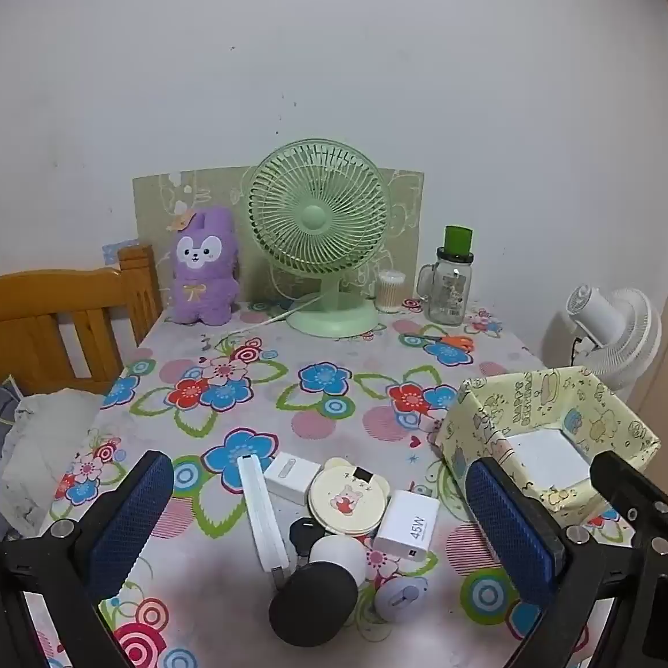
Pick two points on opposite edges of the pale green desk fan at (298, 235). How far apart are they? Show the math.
Real span: about 19.6 cm
Edge pixels: (251, 230), (380, 244)
Apparent span = sqrt((380 - 251)^2 + (244 - 230)^2) = 130 px
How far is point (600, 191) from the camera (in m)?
0.65
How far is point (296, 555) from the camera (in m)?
0.27
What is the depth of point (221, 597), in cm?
22.7
